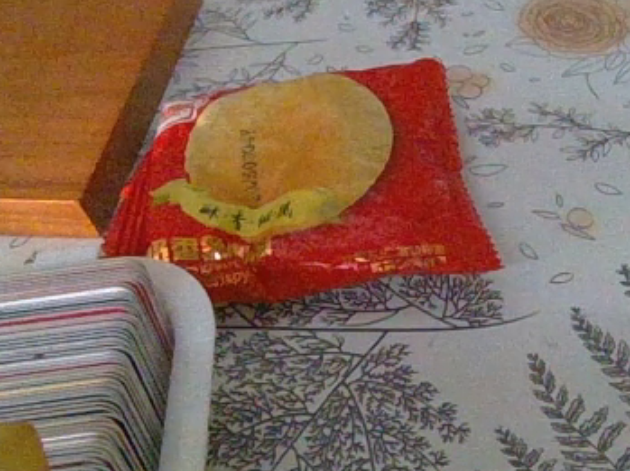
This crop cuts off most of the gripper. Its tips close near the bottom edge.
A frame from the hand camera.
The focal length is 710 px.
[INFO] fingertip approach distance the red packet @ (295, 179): 10.8 cm
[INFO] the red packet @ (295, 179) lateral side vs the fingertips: Left
